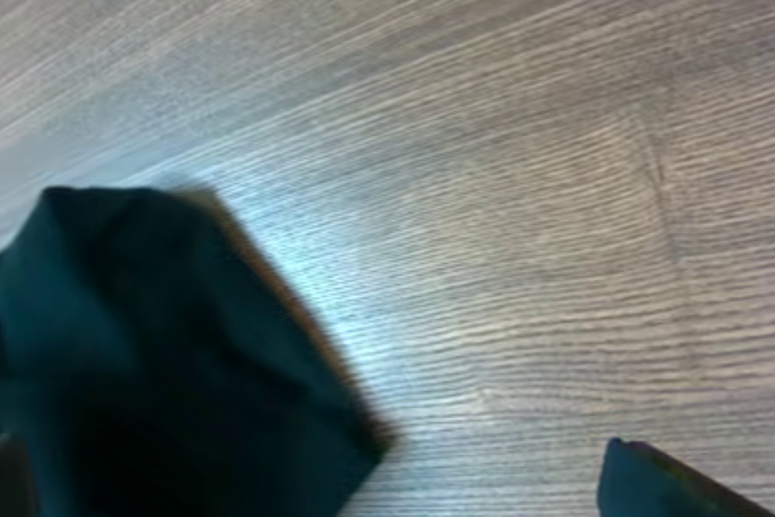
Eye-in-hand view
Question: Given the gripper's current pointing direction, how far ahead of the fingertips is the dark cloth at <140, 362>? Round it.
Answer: Around 0.18m.

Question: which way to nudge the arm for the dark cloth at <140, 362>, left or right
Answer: Left.

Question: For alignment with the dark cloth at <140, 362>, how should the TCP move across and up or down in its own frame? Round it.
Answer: Left 0.09m, then down 0.11m.

